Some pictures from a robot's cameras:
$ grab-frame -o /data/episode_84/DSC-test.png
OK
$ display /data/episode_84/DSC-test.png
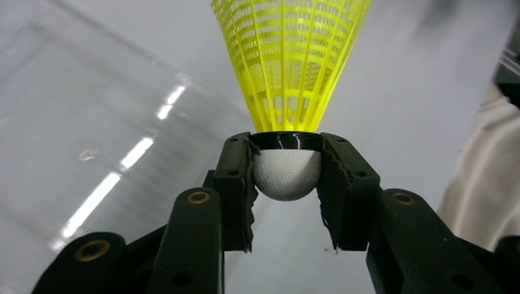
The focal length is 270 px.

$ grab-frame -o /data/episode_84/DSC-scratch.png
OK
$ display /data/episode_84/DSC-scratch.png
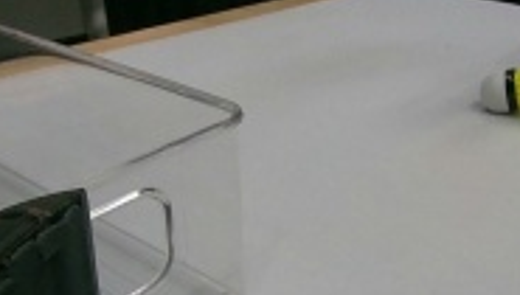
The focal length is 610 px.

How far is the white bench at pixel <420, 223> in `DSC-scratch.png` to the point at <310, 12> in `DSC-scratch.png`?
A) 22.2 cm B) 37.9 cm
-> B) 37.9 cm
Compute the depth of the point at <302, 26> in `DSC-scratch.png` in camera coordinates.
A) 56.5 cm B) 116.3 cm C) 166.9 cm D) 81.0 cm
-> A) 56.5 cm
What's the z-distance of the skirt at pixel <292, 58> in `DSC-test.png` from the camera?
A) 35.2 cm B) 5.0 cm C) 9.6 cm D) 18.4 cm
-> C) 9.6 cm
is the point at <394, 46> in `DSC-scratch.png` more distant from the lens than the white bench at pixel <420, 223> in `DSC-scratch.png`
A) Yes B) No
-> A) Yes
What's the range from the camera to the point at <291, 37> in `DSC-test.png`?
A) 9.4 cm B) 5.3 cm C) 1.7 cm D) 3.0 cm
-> A) 9.4 cm
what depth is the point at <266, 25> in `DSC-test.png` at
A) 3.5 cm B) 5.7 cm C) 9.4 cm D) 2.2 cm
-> C) 9.4 cm
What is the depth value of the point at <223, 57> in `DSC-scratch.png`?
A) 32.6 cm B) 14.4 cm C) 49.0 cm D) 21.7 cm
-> C) 49.0 cm
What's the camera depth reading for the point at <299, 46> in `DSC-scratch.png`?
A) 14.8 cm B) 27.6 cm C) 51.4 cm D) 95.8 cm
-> C) 51.4 cm
